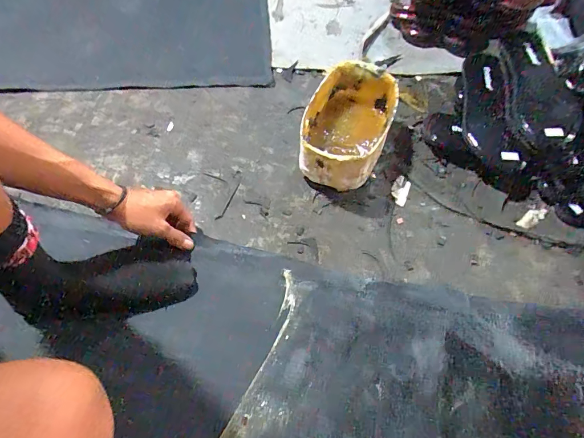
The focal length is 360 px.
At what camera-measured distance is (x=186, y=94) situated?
0.650m

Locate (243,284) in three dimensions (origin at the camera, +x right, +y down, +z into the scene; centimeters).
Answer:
(-6.8, 9.2, 50.5)

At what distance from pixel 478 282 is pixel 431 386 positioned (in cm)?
16.4

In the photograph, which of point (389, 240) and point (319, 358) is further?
point (389, 240)

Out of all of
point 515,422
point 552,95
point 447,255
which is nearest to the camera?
point 515,422

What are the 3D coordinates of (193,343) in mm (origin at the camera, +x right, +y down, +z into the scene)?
(-128, 162, 466)

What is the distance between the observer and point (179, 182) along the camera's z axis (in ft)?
1.903

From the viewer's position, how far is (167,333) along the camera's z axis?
46.7 cm

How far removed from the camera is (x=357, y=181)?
21.15 inches

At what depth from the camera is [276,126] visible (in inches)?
25.17

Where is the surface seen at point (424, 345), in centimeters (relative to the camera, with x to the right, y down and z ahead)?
(17.5, 16.8, 47.6)

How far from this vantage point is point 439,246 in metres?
0.535

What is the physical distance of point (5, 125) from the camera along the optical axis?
0.358 meters

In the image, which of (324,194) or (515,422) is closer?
(515,422)

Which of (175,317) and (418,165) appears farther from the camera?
(418,165)

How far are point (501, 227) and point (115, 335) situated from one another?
56.9 centimetres

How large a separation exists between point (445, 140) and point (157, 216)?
0.473 meters

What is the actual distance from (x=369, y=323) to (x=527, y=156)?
36.2 cm

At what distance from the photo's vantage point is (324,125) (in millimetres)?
593

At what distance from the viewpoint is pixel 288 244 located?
52.6 cm

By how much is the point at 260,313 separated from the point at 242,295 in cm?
3.6

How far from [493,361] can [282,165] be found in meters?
0.410

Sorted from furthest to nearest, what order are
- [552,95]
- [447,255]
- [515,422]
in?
1. [552,95]
2. [447,255]
3. [515,422]
